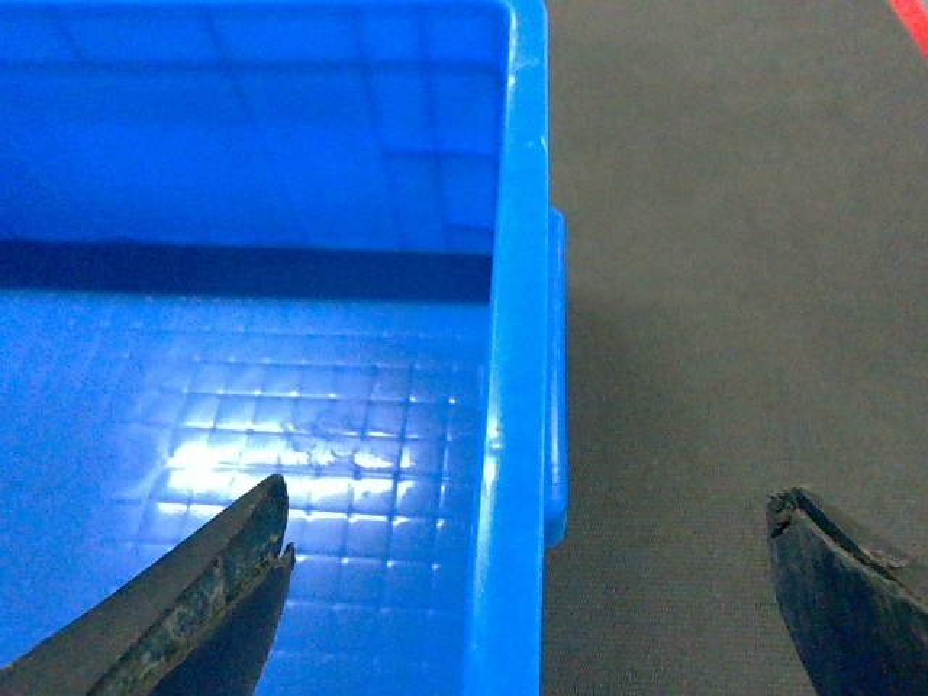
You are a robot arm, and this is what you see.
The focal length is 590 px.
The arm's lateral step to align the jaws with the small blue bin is 0.137 metres left.
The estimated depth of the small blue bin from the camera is 0.368 metres.
